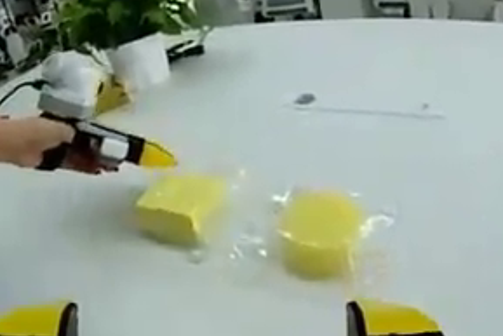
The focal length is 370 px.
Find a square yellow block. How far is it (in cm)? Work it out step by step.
Pixel: (180, 208)
Edges: (136, 210), (220, 210)
Size in the image = 220 - 136 = 84 px
True size ≈ 9.5 cm
Distance = focal length × true size / size in the image = 370 × 9.5 / 84 = 41.8 cm
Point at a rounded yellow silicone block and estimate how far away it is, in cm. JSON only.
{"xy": [322, 221], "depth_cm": 31.6}
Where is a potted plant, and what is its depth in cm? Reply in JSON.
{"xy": [122, 16], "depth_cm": 76.2}
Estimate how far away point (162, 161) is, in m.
0.458
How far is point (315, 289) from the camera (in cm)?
29.8
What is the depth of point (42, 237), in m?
0.466
